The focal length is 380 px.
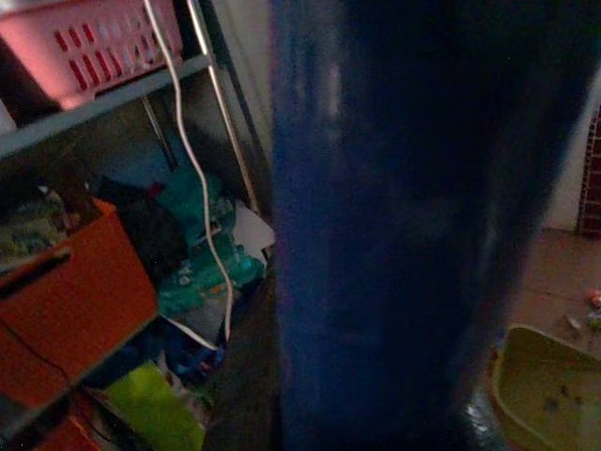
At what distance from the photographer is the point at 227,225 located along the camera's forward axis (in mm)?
857

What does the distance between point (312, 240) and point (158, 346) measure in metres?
0.82

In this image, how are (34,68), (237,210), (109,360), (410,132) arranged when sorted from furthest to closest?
(237,210) > (109,360) > (34,68) > (410,132)

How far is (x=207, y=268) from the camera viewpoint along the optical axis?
29.37 inches

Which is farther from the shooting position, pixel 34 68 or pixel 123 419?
pixel 123 419

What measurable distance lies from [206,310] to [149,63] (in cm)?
47.7

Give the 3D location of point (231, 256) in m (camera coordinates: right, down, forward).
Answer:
(-0.142, 0.061, 0.757)

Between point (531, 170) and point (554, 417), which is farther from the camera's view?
point (554, 417)

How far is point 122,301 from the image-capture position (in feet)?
2.15

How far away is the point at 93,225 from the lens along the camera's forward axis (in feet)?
1.92

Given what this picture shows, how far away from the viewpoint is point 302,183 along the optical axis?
47mm

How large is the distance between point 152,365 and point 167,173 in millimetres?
526

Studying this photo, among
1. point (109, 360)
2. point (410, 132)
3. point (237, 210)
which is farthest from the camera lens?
point (237, 210)

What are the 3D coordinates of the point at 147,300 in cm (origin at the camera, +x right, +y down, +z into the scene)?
(-28.2, 13.5, 69.4)

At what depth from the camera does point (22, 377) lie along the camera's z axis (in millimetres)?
555

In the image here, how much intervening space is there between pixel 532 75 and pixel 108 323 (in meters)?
0.72

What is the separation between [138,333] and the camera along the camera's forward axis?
0.75 meters

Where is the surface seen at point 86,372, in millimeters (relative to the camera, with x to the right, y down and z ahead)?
(-365, 247, 641)

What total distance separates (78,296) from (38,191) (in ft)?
0.87

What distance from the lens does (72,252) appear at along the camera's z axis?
1.874 ft

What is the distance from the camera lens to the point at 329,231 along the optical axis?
0.05 metres

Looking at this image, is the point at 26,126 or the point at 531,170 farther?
the point at 26,126

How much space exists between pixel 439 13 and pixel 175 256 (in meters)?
0.78
